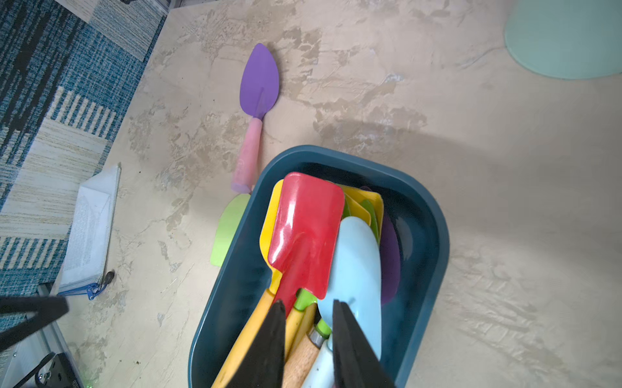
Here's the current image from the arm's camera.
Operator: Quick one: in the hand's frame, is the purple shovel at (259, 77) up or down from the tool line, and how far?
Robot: Up by 8.5 cm
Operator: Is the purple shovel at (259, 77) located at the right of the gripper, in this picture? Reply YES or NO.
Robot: NO
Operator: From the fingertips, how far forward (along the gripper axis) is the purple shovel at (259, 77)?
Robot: About 30.4 cm
